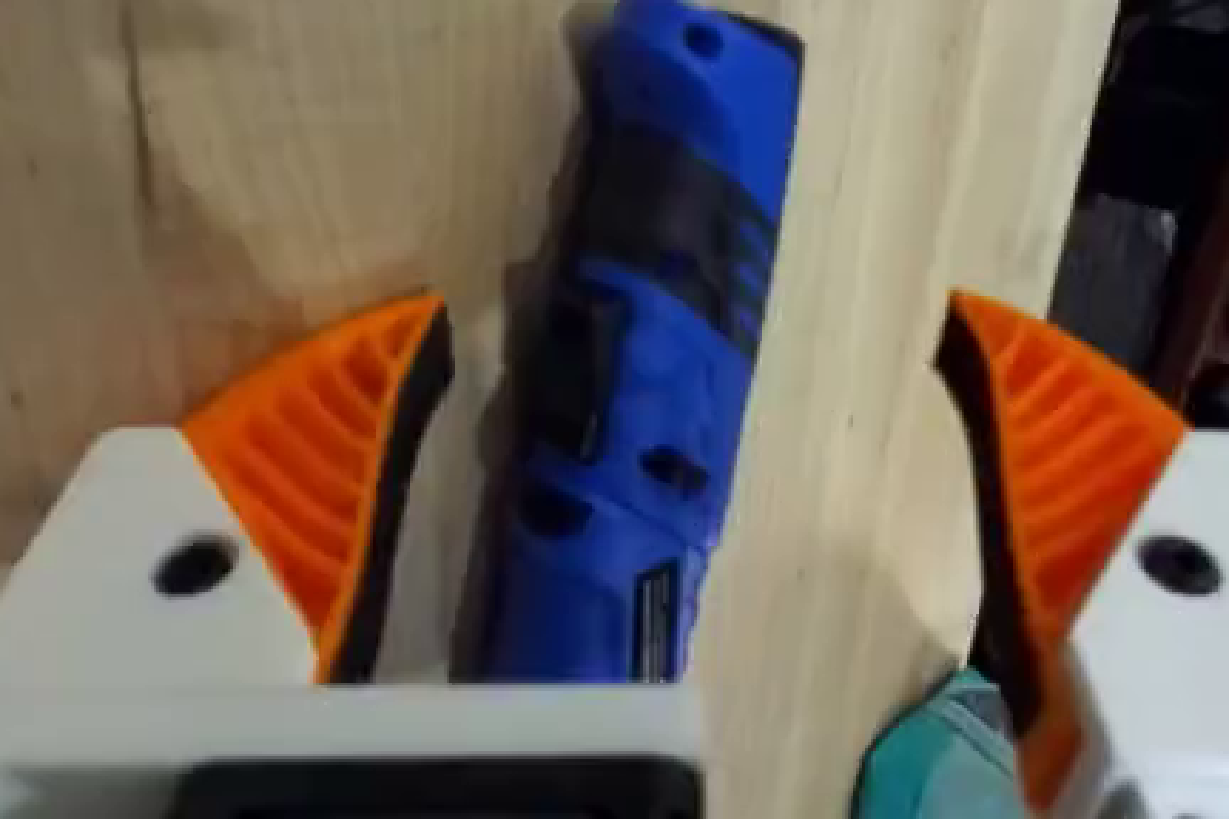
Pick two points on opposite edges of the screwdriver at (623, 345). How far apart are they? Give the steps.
Real size ≈ 4.1 cm
Opposite edges: (545, 330), (752, 370)
Apparent size = √((752 − 545)² + (370 − 330)²) = 211 px
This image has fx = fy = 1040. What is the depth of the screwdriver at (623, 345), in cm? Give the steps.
Depth = focal length × real size / apparent size = 1040 × 4.1 / 211 = 20.2 cm
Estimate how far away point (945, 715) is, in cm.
42.9
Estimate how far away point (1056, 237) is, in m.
0.388
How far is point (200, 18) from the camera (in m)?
0.154
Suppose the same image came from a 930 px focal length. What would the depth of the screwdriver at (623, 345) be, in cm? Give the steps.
Depth = focal length × real size / apparent size = 930 × 4.1 / 211 = 18.1 cm
